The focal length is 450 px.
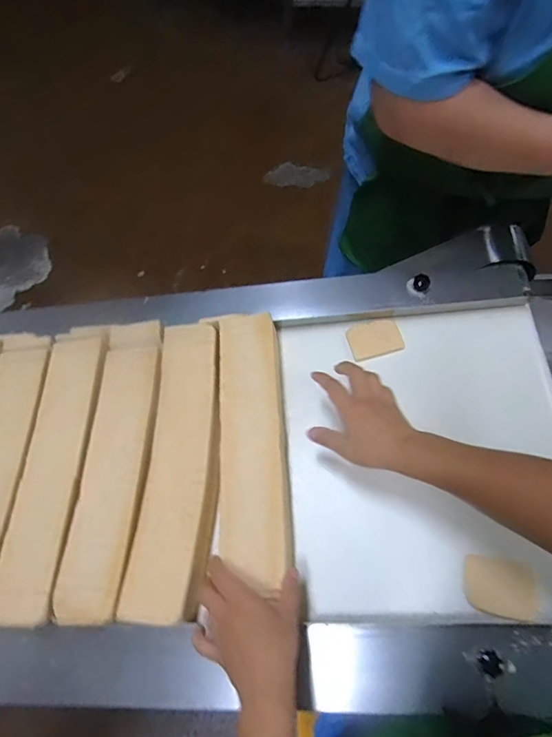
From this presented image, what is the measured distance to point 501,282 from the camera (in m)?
0.664

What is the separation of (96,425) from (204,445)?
0.519ft

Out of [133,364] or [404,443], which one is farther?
[133,364]

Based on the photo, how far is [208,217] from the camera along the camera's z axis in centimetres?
217.1

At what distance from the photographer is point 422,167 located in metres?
0.661

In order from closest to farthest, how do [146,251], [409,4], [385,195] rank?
[409,4] → [385,195] → [146,251]

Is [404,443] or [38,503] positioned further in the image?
[38,503]

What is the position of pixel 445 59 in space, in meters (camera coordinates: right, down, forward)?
(0.174, -0.316, 0.460)

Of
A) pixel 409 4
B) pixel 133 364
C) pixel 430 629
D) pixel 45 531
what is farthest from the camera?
pixel 133 364

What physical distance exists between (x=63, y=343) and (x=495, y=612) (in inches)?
25.95

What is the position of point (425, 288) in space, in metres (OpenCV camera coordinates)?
(0.222, -0.120, 0.671)

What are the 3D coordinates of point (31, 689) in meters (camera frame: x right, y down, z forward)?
(-0.279, 0.366, 0.514)

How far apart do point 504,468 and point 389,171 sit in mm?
505

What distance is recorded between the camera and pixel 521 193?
0.715 metres

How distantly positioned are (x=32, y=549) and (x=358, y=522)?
0.400 m

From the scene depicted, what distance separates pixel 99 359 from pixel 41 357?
96 millimetres

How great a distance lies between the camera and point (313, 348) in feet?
2.191

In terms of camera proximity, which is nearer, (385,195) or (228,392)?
(228,392)

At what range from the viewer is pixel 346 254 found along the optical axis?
0.945m

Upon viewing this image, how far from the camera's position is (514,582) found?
0.493 metres

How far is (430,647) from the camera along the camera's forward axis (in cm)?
49.1

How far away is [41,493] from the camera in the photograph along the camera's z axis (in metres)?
0.573

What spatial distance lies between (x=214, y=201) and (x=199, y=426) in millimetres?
1992
